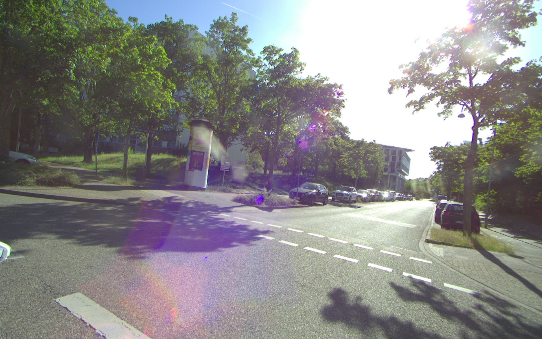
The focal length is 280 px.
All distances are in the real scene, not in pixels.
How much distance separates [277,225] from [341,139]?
40259mm

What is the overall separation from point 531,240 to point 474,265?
10.1m

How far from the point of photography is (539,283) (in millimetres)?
6015

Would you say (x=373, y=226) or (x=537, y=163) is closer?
(x=373, y=226)

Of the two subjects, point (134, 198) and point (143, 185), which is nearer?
point (134, 198)

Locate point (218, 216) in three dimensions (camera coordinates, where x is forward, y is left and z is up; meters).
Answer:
(9.93, 1.93, -1.35)

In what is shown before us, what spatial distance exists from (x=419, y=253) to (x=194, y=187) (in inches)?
495

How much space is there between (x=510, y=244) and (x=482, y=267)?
19.7ft

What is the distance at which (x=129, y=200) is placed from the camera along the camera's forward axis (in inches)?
411

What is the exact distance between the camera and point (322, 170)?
61.4 meters

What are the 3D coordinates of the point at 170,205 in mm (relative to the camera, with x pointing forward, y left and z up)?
(10785, 3956, -1045)

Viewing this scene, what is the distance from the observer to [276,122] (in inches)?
640

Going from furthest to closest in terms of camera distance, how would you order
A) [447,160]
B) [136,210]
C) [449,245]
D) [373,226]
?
[447,160]
[373,226]
[449,245]
[136,210]

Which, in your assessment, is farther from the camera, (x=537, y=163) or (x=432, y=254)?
(x=537, y=163)

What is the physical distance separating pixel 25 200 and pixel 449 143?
31805mm

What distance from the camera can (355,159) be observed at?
1221 inches

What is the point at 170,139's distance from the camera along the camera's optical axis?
161 feet

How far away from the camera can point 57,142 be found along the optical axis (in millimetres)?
65319

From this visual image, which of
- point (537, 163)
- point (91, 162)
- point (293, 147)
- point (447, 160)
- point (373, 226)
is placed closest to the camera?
point (373, 226)

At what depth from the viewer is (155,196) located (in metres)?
12.2

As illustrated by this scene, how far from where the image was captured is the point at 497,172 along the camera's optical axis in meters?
20.3

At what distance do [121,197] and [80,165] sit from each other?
18415 mm

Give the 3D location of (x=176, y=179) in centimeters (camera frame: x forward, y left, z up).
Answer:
(2185, 749, -20)
